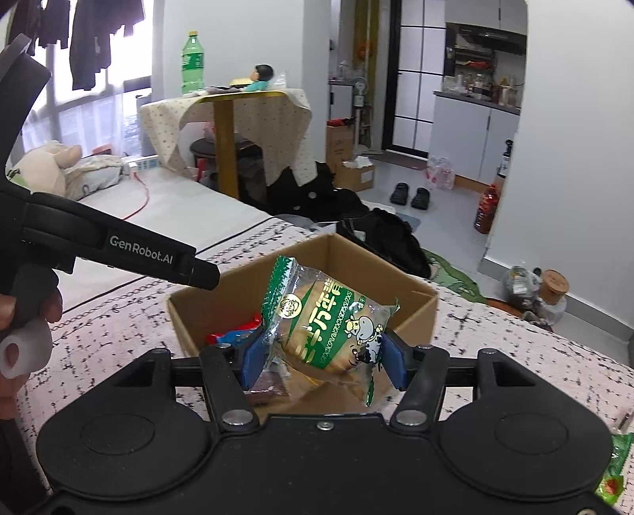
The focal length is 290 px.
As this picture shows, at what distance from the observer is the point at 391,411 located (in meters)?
0.241

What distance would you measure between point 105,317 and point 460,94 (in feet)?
8.454

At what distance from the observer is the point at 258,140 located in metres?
1.229

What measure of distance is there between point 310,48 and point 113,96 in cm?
182.8

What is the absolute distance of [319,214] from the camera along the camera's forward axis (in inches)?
56.53

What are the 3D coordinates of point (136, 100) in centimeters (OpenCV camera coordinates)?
(-153.7, -130.2, 178.6)

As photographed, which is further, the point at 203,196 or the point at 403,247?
the point at 403,247

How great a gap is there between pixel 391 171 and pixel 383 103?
953 mm

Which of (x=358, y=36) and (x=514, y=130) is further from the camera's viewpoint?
(x=358, y=36)

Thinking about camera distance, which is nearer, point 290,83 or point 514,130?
point 290,83

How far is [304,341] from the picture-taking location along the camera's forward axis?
0.122 meters

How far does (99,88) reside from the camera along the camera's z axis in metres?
1.628

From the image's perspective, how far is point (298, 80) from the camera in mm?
1418

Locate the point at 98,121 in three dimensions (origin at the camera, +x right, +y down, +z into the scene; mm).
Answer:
(-1966, -1212, 1784)

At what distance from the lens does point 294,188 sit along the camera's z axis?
141.9cm

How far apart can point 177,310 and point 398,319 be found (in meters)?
0.218

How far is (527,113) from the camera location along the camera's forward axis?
84.3 centimetres

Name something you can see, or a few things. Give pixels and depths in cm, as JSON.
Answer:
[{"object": "green packet", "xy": [325, 317], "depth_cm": 12.7}]
